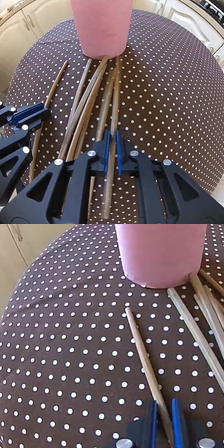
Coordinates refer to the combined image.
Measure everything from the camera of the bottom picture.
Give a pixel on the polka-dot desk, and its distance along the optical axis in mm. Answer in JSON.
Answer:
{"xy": [56, 338], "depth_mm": 176}

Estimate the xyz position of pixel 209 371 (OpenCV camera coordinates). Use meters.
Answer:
(0.069, 0.025, 0.128)

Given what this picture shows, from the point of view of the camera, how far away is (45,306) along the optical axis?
201mm

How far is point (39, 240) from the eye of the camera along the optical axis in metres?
0.798

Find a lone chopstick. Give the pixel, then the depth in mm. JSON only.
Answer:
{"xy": [143, 353], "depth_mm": 144}

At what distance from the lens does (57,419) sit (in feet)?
0.453

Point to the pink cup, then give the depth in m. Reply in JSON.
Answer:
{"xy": [160, 224], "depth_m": 0.121}

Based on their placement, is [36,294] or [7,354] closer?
[7,354]

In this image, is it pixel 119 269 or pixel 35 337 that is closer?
pixel 35 337

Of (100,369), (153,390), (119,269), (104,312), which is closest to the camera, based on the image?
(153,390)

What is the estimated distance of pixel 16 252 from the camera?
2.443 ft

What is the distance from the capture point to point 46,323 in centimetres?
18.9

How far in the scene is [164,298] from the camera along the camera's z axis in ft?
0.556

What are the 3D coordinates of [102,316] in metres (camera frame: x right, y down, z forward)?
(-0.009, -0.017, 0.176)

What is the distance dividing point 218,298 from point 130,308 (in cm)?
7.9

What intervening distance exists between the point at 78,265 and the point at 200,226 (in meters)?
0.144

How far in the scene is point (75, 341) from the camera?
0.169 meters

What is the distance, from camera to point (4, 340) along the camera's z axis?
0.626 feet

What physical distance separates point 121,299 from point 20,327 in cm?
10.8

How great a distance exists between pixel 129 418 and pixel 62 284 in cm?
15.7
